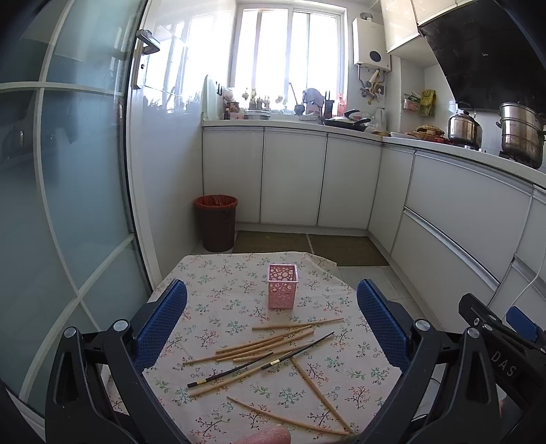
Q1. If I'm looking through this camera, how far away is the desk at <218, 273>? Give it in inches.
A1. 26.0

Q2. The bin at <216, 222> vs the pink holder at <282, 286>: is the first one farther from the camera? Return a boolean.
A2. true

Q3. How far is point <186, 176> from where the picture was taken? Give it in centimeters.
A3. 107.4

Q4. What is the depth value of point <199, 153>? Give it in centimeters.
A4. 124.3

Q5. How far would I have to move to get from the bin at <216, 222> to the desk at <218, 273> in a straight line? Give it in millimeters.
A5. 562

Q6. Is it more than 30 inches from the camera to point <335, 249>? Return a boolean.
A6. true

